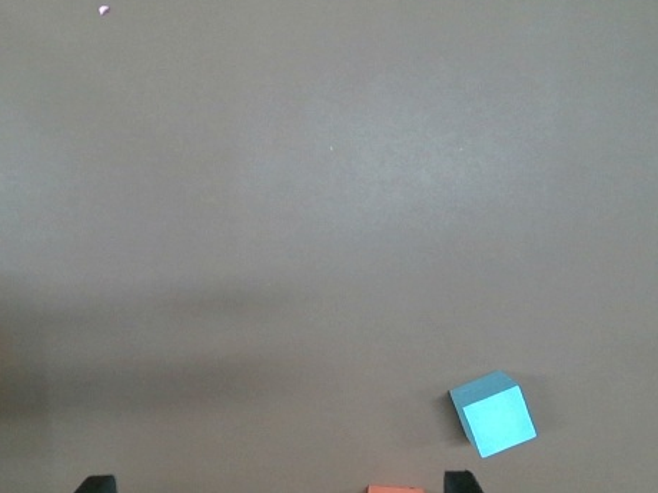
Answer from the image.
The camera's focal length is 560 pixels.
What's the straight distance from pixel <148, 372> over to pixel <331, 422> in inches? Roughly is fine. Roughly 8 inches.
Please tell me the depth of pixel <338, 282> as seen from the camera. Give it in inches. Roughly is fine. Roughly 23 inches.
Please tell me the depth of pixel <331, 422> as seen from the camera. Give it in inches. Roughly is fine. Roughly 24 inches.
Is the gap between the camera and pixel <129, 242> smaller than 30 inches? Yes.
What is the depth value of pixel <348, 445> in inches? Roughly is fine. Roughly 24 inches.
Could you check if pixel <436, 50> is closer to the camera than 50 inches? Yes.
